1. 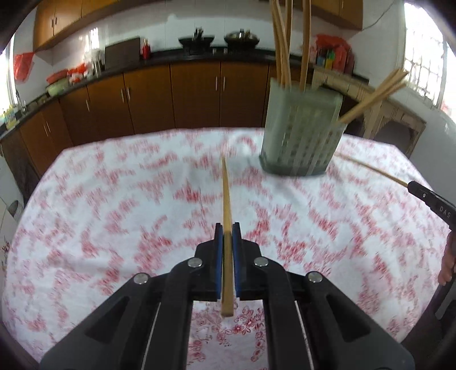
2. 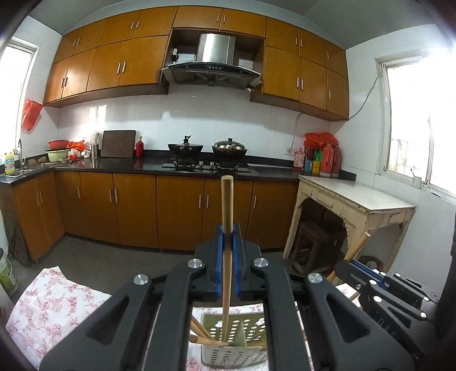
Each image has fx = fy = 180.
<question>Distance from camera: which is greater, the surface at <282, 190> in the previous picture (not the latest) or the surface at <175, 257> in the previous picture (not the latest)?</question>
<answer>surface at <282, 190> in the previous picture (not the latest)</answer>
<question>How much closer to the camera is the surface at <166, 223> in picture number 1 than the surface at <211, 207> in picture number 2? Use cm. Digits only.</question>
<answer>117.5</answer>
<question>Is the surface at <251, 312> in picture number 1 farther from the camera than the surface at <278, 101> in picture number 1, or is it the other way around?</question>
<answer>surface at <278, 101> in picture number 1</answer>
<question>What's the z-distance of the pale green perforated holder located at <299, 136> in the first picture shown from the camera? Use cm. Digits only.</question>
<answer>23.9</answer>
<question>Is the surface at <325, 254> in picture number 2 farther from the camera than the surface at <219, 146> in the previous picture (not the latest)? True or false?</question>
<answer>True.</answer>
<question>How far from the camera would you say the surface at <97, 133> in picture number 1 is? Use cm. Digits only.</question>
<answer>125.1</answer>
